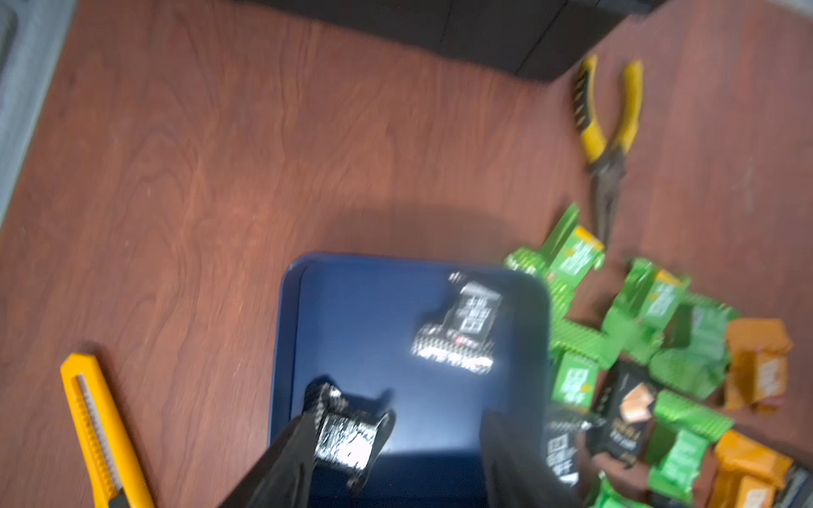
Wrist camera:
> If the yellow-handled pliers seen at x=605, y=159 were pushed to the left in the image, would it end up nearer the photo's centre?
yes
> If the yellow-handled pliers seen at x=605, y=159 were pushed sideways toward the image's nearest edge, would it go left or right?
right
